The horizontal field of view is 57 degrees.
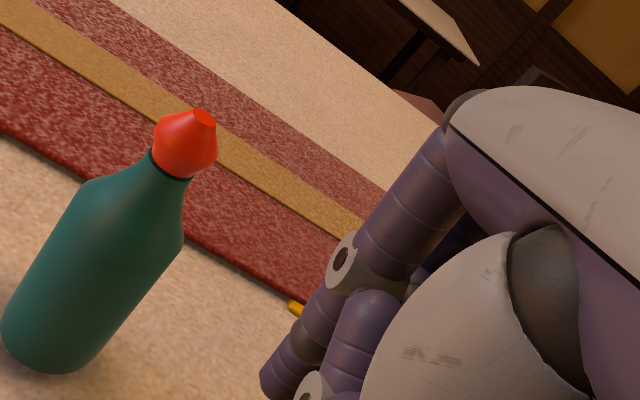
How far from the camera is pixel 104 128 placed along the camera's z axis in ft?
1.939

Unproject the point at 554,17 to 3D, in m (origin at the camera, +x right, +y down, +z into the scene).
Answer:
(1.611, -1.253, 4.011)

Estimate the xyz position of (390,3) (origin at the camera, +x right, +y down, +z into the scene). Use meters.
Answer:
(0.333, -0.928, 2.758)

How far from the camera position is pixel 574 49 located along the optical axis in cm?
414.6

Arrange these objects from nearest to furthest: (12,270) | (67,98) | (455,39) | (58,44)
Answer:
1. (12,270)
2. (67,98)
3. (58,44)
4. (455,39)

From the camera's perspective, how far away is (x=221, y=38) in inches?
38.85

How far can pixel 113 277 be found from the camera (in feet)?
1.067

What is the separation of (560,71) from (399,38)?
1209mm

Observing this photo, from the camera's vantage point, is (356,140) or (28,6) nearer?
(28,6)

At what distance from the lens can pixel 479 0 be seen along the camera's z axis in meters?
4.003

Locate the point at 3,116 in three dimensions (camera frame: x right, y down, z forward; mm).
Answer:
(-277, -73, 512)

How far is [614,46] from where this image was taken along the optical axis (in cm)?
420.6

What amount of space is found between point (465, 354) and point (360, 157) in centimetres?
93.7

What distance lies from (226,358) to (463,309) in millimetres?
444

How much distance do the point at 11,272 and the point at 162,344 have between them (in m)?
0.124

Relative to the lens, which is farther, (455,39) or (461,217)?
(455,39)

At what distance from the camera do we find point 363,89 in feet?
4.287

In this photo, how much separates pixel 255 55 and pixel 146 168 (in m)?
0.757

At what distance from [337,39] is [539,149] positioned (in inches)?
167.02

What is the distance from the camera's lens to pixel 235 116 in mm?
793

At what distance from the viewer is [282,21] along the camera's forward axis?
4.186 ft

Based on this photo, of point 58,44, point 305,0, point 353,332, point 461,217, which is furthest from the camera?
point 305,0

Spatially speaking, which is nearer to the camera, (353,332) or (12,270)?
(353,332)
